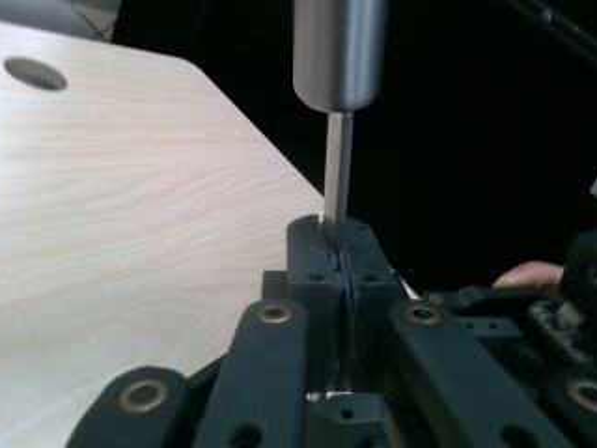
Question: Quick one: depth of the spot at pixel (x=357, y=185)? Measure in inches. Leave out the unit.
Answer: 45

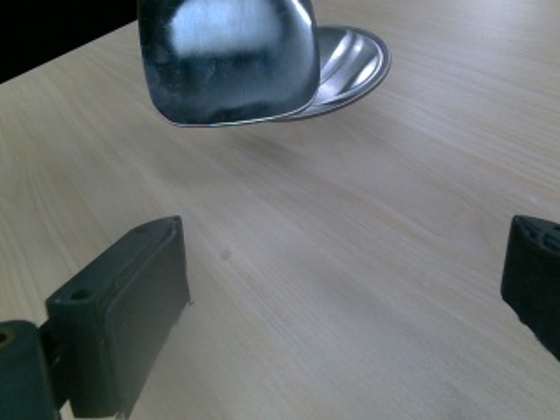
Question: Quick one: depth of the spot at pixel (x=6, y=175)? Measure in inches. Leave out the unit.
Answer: 12

